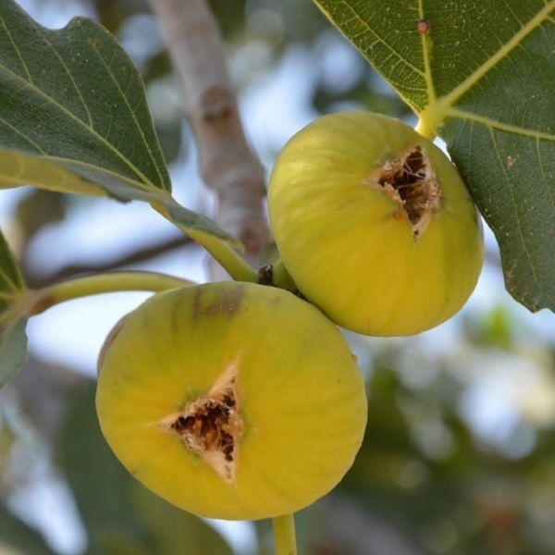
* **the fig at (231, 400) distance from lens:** 293 millimetres.
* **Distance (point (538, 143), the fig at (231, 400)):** 86 millimetres.
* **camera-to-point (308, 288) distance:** 307 millimetres.
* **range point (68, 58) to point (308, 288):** 77 millimetres.
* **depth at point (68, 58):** 343 millimetres.
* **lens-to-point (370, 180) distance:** 305 millimetres.
